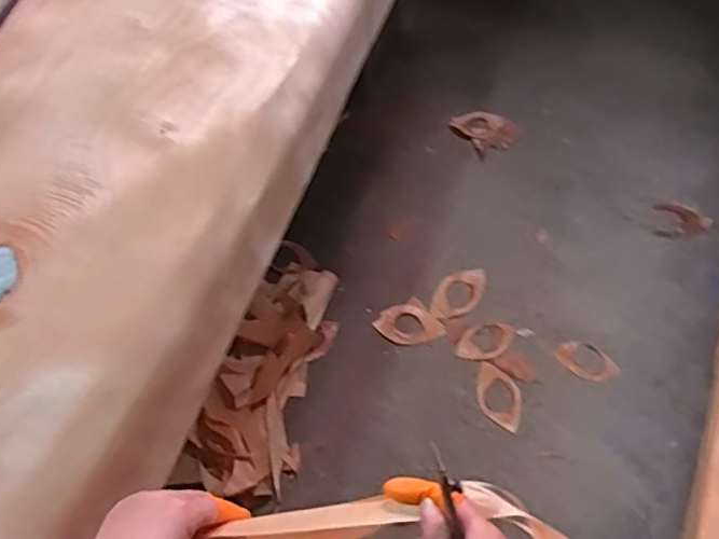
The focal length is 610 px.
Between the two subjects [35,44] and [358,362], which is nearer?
[35,44]

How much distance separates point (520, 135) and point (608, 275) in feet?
1.635

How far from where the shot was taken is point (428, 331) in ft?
4.989

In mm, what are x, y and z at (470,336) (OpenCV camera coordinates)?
(276, 167, 1508)

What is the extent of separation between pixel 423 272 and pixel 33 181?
3.214ft

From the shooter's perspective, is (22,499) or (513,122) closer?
(22,499)

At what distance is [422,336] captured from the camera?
59.72 inches

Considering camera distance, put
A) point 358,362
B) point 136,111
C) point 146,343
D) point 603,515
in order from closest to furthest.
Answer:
point 146,343
point 136,111
point 603,515
point 358,362

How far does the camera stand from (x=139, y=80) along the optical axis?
0.907 meters

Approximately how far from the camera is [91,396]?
2.348 ft

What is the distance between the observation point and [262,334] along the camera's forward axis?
144.5cm

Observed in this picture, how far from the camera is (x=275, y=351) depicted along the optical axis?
4.780ft

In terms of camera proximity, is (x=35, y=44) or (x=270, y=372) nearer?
(x=35, y=44)

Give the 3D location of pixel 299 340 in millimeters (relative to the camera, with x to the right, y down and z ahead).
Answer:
(-144, 170, 1491)

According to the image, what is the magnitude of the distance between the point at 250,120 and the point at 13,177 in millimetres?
319

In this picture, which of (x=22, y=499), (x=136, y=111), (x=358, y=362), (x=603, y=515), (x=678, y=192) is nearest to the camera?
(x=22, y=499)

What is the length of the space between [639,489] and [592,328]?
1.290 ft

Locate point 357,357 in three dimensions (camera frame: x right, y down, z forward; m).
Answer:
(-0.004, 0.215, 1.507)

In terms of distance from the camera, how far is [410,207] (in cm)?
168.8

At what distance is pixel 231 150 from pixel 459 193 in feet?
3.164

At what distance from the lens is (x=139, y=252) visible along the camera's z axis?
0.805 meters

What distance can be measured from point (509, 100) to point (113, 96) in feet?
4.327

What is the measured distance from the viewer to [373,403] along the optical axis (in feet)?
4.763
